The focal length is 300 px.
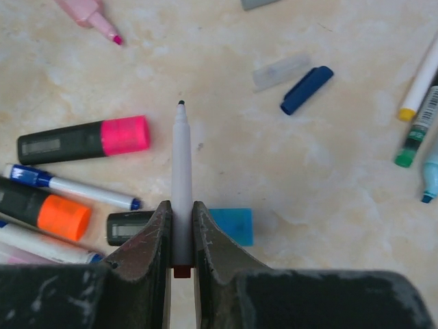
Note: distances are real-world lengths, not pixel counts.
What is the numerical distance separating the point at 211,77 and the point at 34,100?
147 millimetres

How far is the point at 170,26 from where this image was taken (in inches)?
9.17

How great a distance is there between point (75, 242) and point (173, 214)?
0.136 meters

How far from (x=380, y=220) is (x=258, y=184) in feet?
0.285

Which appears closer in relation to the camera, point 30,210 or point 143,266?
point 143,266

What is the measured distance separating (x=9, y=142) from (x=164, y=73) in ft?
0.463

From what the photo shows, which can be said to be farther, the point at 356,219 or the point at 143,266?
the point at 356,219

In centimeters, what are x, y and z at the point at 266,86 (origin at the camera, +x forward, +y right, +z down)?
(22.4, 3.5, -5.8)

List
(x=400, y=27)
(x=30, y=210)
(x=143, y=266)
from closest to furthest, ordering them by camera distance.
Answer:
(x=143, y=266)
(x=30, y=210)
(x=400, y=27)

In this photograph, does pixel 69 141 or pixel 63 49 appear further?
pixel 63 49

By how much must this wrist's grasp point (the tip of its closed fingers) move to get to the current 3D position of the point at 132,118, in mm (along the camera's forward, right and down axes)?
(65, -46, -55)

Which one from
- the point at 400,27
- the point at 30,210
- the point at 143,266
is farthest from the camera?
the point at 400,27

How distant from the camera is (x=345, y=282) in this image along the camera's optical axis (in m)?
0.035

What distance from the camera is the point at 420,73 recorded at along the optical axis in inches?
8.57

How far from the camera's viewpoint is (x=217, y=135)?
0.735ft

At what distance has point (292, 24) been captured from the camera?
230 mm

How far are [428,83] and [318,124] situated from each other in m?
0.076

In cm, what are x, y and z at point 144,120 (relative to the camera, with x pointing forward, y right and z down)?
(21.4, -5.5, -3.2)

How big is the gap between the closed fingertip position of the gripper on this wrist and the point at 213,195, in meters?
0.074

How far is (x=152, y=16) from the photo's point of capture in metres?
0.234

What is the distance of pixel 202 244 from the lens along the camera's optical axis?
0.296 feet

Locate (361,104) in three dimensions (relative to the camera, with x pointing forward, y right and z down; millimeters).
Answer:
(223, 102, -43)

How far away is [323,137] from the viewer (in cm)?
22.2

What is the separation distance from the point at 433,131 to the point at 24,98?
1.027 ft

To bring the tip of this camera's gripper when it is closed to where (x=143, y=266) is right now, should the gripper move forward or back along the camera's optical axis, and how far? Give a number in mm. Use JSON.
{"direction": "back", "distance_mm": 78}

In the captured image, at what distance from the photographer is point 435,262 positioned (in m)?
0.212

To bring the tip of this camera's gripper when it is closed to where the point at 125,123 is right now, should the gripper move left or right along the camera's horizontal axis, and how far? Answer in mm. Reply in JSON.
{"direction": "left", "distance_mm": 51}
